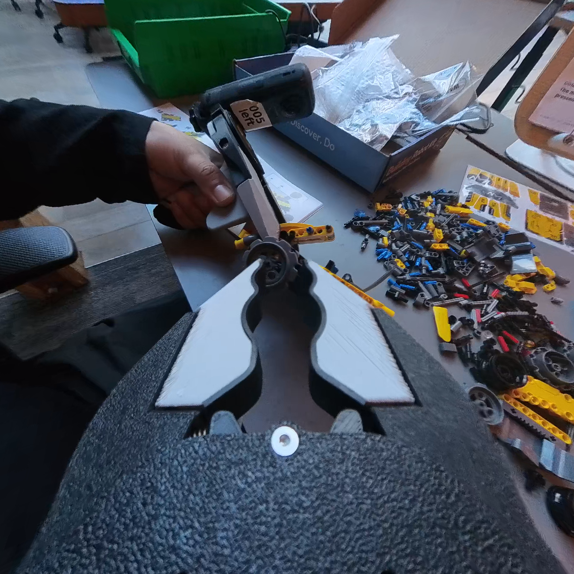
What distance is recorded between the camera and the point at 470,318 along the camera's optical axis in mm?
256

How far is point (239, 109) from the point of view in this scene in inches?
9.37

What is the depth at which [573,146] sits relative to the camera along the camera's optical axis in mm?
334

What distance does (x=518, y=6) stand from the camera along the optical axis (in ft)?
1.344

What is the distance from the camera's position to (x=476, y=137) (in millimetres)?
477

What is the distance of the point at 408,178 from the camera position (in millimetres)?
386

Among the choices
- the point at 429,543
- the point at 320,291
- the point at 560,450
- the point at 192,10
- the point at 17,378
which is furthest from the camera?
the point at 192,10

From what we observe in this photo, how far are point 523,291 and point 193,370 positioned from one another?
14.77 inches

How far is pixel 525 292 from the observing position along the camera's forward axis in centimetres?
28.6

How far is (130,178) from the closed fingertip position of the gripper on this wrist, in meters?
0.195

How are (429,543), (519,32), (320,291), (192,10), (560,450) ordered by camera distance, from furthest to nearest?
(192,10)
(519,32)
(560,450)
(320,291)
(429,543)

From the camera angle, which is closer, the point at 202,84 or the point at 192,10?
the point at 202,84

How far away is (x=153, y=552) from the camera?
1.49 inches

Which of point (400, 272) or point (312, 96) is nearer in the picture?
point (312, 96)

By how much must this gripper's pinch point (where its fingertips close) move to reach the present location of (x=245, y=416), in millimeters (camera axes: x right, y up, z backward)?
(-34, -120, -46)

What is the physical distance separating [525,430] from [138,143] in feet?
1.398

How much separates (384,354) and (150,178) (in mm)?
263

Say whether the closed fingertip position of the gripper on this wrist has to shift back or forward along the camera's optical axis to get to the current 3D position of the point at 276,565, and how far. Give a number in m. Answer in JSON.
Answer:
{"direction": "back", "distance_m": 0.116}

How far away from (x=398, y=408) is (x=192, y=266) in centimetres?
25.2

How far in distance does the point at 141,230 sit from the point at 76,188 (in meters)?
1.044

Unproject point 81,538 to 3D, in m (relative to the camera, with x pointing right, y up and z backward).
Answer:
(-0.033, -0.041, -0.039)

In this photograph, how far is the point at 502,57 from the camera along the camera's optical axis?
35.4 cm

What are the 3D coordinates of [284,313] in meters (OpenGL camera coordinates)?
(-0.002, -0.027, -0.249)

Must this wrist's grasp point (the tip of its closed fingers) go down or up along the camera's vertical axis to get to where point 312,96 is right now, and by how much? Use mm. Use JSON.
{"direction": "up", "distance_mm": 170}

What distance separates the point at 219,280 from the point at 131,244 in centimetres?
106.8

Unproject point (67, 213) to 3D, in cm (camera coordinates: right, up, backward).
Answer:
(-105.2, 35.3, -115.4)

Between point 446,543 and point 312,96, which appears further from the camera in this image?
point 312,96
